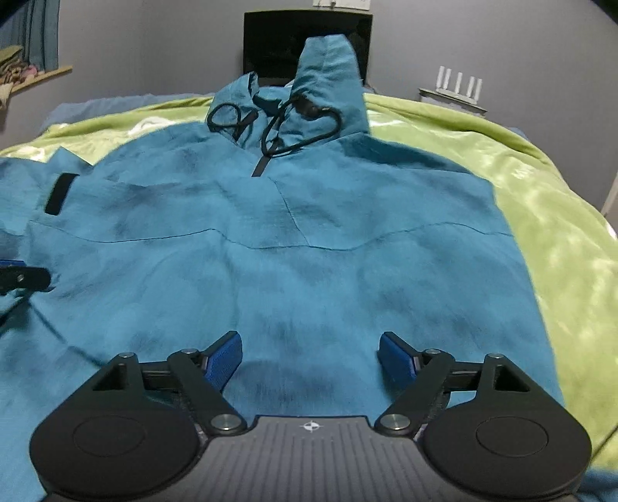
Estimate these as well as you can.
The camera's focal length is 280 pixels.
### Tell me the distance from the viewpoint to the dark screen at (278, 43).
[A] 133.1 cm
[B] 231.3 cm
A

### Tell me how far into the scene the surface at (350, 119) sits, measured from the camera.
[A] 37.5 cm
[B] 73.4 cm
A

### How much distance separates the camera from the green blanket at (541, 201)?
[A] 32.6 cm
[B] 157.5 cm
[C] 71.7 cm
A

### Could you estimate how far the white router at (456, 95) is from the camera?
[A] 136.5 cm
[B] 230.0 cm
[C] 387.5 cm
A

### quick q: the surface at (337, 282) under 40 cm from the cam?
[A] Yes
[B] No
A

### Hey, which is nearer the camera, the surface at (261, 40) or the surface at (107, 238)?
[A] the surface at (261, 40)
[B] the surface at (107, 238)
B

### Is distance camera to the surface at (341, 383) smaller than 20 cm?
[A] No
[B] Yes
B

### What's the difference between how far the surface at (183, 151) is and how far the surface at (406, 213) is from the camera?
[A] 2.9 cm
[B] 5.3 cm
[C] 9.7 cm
C

